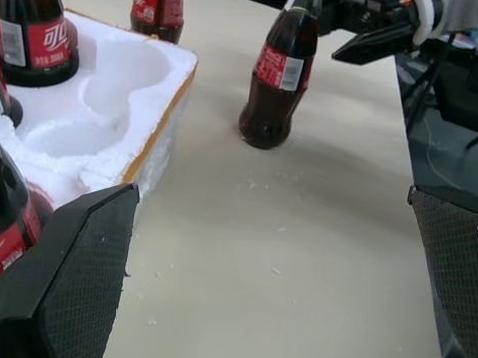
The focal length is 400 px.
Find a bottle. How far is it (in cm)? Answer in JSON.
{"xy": [282, 69], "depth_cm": 36.2}
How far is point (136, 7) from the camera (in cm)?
41.0
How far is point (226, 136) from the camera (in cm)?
41.9
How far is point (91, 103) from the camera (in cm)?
29.7
